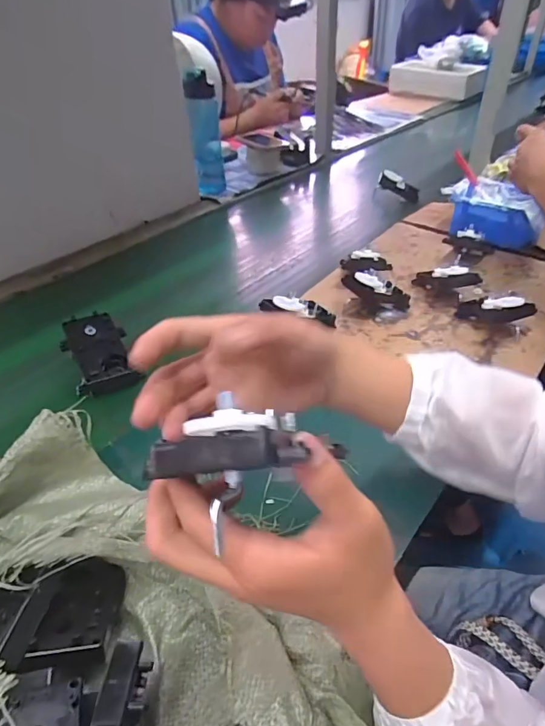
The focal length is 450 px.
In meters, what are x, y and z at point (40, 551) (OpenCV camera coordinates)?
(-0.172, 0.148, 0.341)

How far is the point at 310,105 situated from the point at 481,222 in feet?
3.728

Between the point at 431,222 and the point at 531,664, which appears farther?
the point at 431,222

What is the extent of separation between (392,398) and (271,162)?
1.070m

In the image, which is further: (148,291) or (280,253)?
(280,253)

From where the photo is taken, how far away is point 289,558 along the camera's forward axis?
0.207m

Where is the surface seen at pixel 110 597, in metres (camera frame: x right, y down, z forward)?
(-0.133, 0.202, 0.365)

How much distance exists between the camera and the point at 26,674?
0.914 ft

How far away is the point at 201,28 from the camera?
71.40 inches

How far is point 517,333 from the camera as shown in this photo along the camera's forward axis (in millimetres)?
667

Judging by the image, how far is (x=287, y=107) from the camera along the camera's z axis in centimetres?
183.6

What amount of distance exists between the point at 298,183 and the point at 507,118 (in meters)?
1.517

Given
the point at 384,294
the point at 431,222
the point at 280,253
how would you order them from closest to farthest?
1. the point at 384,294
2. the point at 280,253
3. the point at 431,222

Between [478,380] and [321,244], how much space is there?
2.226 ft

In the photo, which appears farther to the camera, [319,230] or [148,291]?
[319,230]

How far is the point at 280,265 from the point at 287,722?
0.752 m

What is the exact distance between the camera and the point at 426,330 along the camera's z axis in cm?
69.1

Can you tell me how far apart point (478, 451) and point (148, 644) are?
0.325m

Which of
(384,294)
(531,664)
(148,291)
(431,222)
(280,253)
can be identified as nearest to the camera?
(531,664)

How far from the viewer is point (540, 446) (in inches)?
14.81

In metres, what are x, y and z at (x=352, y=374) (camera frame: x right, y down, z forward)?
(0.066, 0.014, 0.350)

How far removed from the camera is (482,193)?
0.978 m

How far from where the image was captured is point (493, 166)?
1.205m
